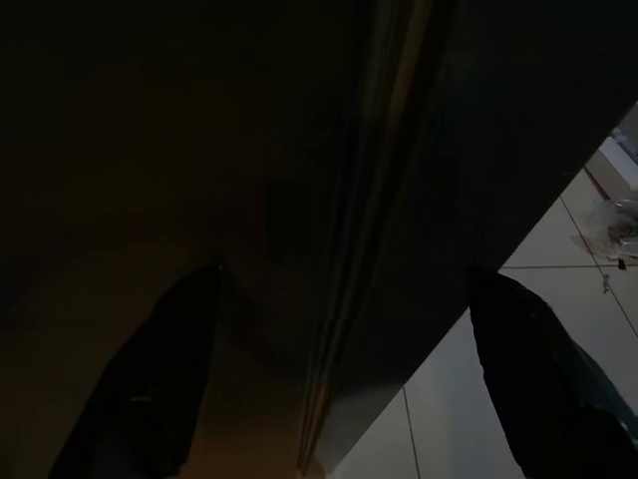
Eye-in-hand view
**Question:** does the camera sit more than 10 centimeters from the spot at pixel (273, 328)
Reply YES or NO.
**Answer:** YES

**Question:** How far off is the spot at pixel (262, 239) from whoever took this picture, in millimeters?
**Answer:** 97

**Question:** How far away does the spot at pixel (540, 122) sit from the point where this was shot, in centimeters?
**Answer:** 7.4

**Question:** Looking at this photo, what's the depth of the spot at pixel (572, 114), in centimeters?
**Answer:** 7.3

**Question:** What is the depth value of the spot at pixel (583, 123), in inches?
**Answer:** 2.9

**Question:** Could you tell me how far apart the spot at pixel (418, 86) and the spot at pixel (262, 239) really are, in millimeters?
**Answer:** 48

